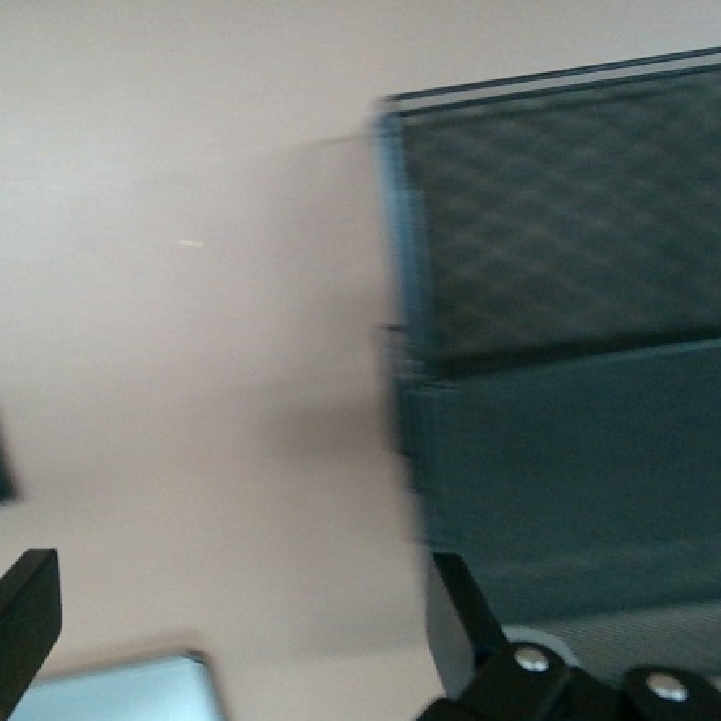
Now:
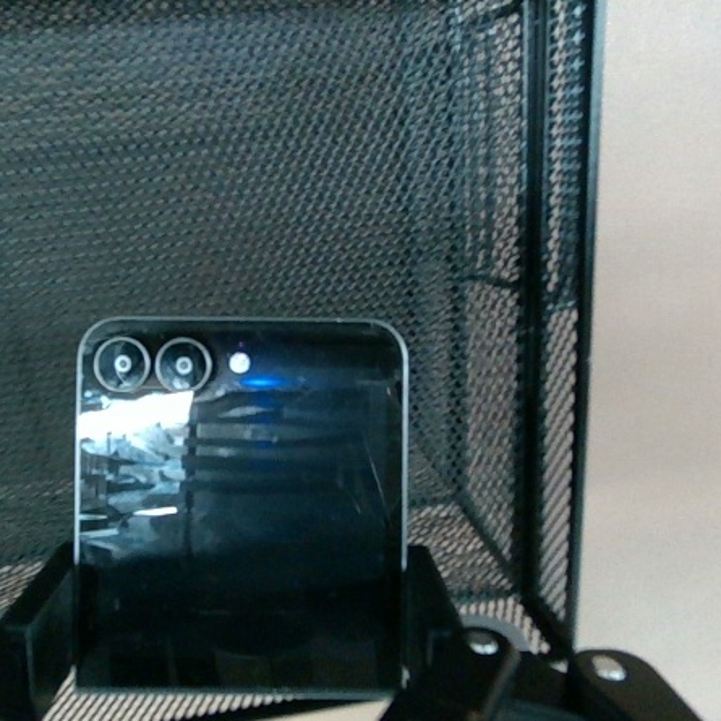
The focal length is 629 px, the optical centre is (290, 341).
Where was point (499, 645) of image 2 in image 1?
on the gripper
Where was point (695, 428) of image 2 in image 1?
out of view
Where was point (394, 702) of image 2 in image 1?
on the gripper
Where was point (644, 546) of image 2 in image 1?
out of view
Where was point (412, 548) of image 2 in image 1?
on the gripper
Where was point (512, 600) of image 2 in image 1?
out of view
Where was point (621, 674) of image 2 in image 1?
on the gripper
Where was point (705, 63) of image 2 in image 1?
out of view
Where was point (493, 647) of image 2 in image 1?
on the gripper
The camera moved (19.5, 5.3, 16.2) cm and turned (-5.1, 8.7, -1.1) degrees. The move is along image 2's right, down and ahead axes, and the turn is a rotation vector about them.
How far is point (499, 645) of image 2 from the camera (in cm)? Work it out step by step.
In image 1: it moves with the camera, so can't triangulate
Depth ≈ 10.8 cm
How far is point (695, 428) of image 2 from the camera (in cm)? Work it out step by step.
In image 1: out of view, so can't triangulate
Depth ≈ 35.9 cm
